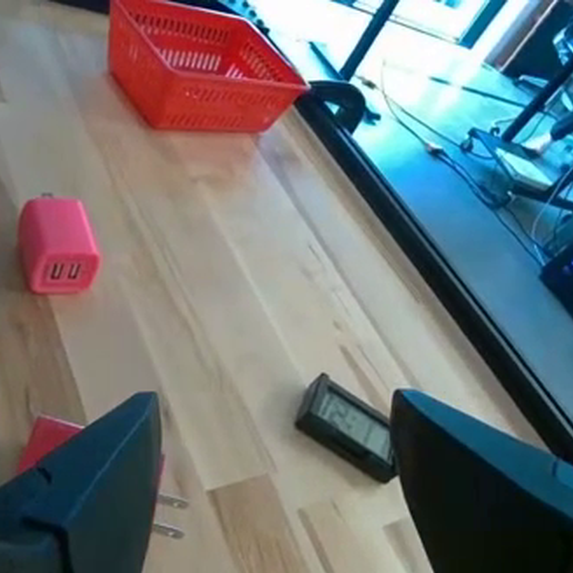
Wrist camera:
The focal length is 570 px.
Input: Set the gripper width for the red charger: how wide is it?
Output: 4.2 cm
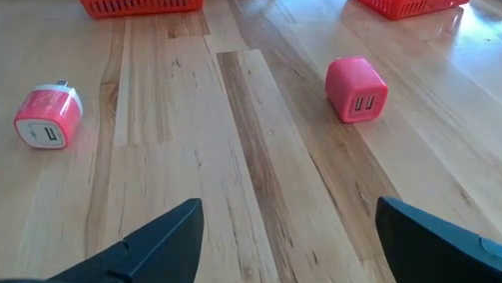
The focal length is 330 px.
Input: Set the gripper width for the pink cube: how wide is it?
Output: 4.6 cm
